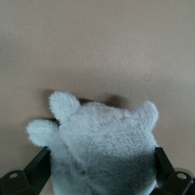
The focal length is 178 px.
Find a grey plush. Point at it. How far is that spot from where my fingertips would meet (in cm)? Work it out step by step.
Where the fingertips would meet: pixel (103, 158), depth ≈ 16.4 cm
Grey plush: pixel (104, 153), depth ≈ 12.8 cm
Ahead = object depth - fingertip depth = 12.8 - 16.4 = -3.6 cm
Right of the fingertips ≈ 0.3 cm
Down from the fingertips ≈ -1.7 cm
Total distance = sqrt(ahead^2 + right^2 + down^2) = sqrt((-3.6)^2 + 0.3^2 + (-1.7)^2) = 4.0 cm
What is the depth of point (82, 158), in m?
0.128
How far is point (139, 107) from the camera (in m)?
0.149
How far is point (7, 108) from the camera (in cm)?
14.5
